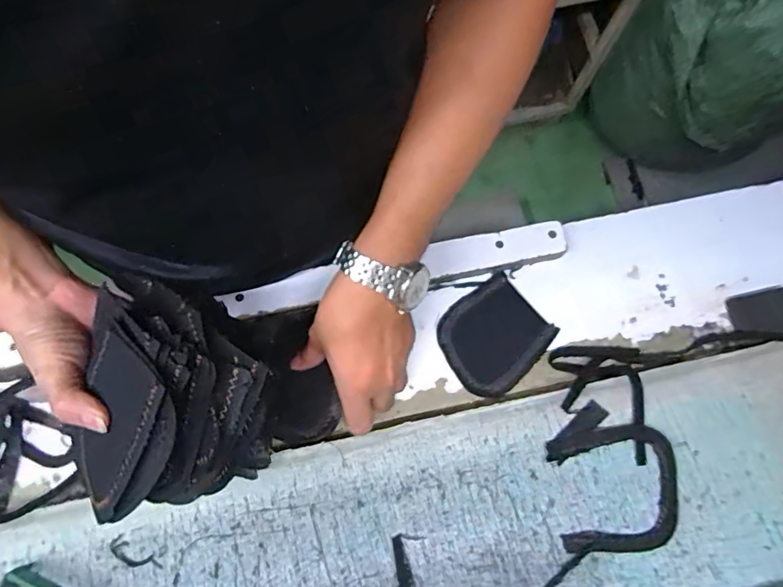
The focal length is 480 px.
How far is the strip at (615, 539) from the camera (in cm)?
40.7
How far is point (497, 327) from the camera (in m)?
0.47
